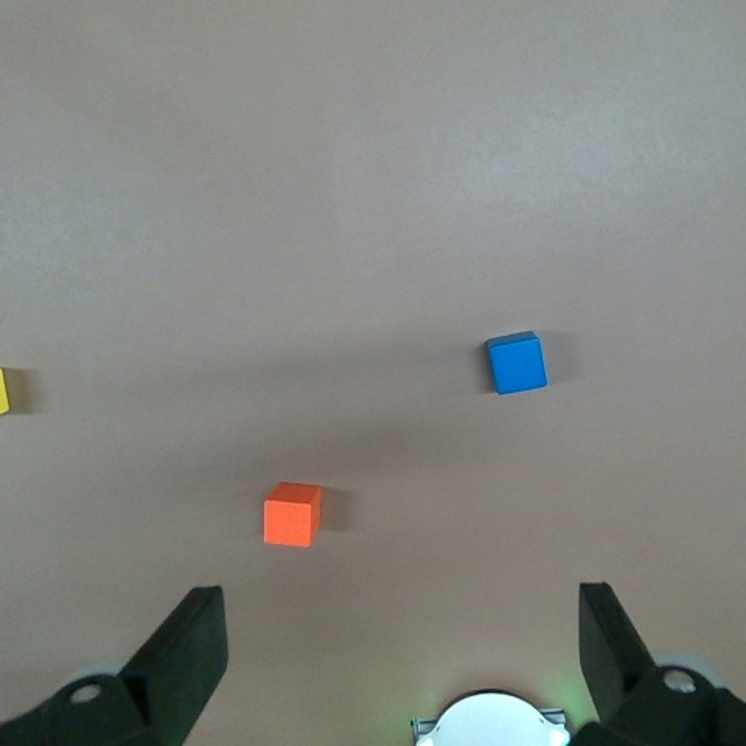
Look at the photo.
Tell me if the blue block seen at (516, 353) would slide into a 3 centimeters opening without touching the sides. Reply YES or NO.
NO.
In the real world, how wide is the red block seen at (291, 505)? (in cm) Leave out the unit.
5.8
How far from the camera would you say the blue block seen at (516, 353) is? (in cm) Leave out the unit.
58.1
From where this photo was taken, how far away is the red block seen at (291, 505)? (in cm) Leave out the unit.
62.6
